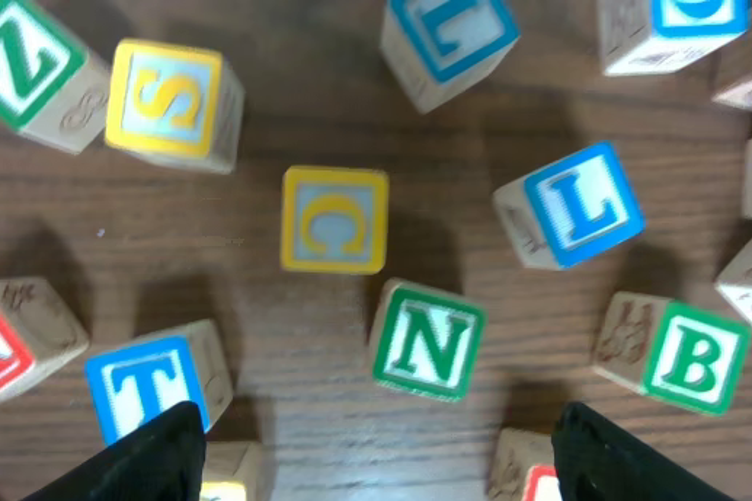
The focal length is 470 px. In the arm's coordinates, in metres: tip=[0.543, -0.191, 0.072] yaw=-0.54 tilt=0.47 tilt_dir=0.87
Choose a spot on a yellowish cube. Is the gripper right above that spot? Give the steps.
Yellowish cube: at (176, 88)
Spot straight below the gripper: (356, 359)
Gap right in the picture ~ -0.053 m
Gap up in the picture ~ 0.083 m
Picture right, in the arm's axes = (cos(yaw), sin(yaw)) = (cos(-0.54), sin(-0.54)) = (0.858, -0.514)
Picture up, in the arm's axes = (-sin(yaw), cos(yaw)) = (0.514, 0.858)
Move = gap right * picture right + gap up * picture up = -0.053 * (0.858, -0.514) + 0.083 * (0.514, 0.858) = (-0.003, 0.098) m
New position = tip + move = (0.543, -0.191) + (-0.003, 0.098) = (0.540, -0.093) m
Distance to move = sqrt((-0.003)**2 + 0.098**2) = 0.098 m
Lined up (within 0.02 m)? 0.098 >= 0.02, so no
